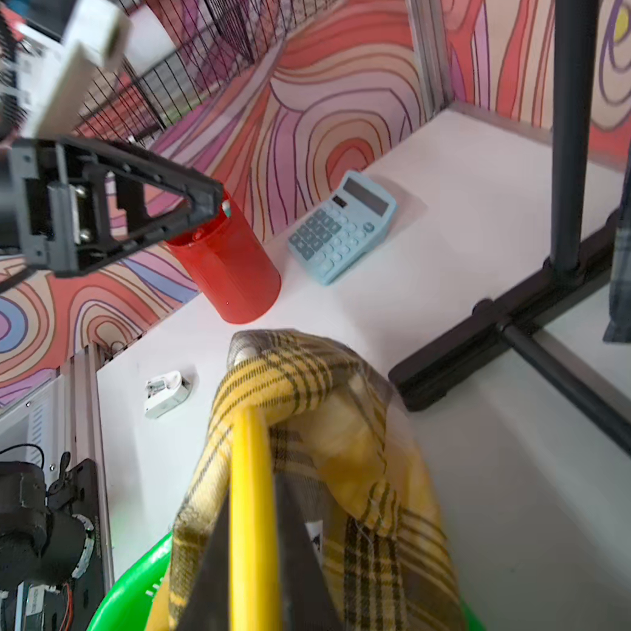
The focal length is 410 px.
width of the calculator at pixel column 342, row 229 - 15.0cm
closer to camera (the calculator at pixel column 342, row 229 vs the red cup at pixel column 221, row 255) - the red cup
